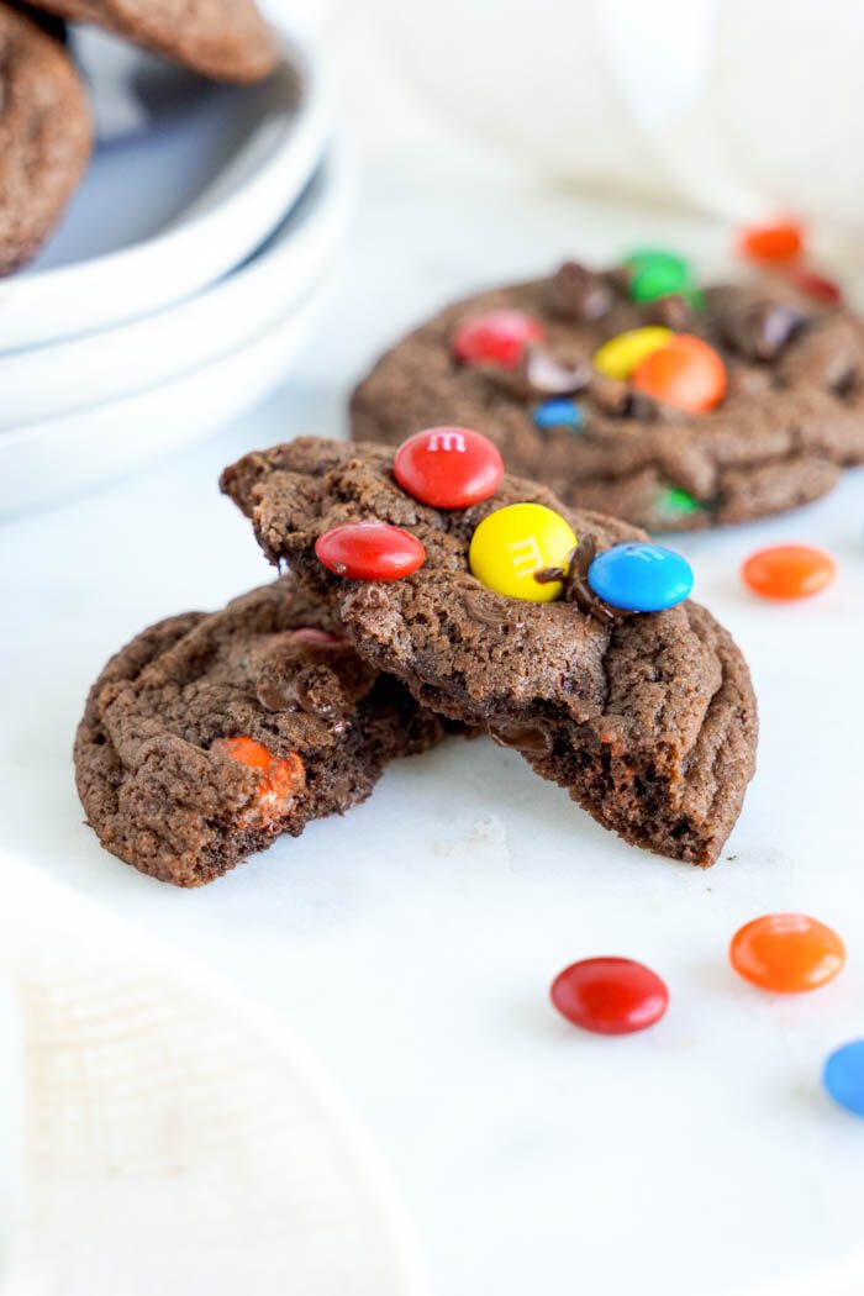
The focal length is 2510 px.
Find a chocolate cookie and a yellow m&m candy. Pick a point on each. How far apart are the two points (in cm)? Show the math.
Chocolate cookie: at (521, 651), depth ≈ 30.6 cm
Yellow m&m candy: at (521, 551), depth ≈ 31.5 cm
Gap in the image plane ≈ 1.3 cm
Depth gap = 31.5 - 30.6 = 0.9 cm
Total distance = sqrt(gap in the image plane^2 + depth gap^2) = sqrt(1.3^2 + 0.9^2) = 1.6 cm
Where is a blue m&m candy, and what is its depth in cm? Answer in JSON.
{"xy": [639, 577], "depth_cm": 31.4}
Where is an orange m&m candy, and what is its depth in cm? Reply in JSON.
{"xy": [786, 953], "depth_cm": 29.3}
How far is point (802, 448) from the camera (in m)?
0.383
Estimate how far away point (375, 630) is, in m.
0.305
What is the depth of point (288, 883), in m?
0.309
